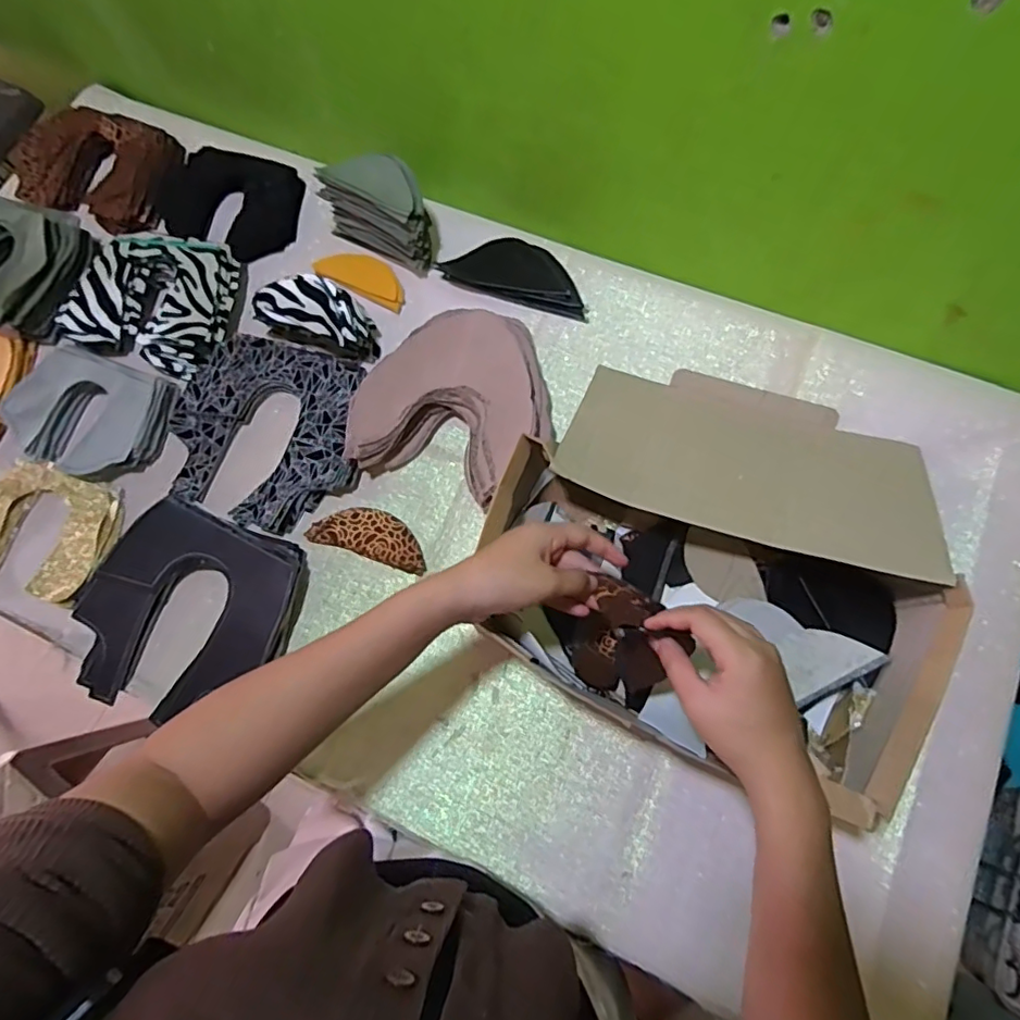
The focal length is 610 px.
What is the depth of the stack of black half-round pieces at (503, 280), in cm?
66.2
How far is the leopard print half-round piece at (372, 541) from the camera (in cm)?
59.2
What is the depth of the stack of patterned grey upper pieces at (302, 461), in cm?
61.2
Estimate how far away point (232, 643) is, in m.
0.55
